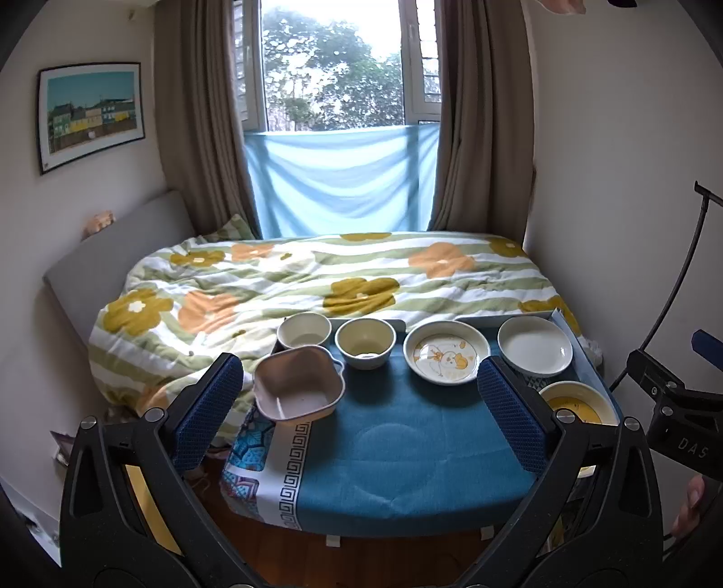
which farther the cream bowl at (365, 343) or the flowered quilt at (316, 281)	The flowered quilt
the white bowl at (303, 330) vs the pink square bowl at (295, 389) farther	The white bowl
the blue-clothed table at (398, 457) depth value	34.7 cm
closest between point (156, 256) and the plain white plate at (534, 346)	The plain white plate at (534, 346)
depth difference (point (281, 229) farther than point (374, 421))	126.2 cm
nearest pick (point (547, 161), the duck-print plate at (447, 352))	The duck-print plate at (447, 352)
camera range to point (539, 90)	94.3 cm
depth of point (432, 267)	112.0 cm
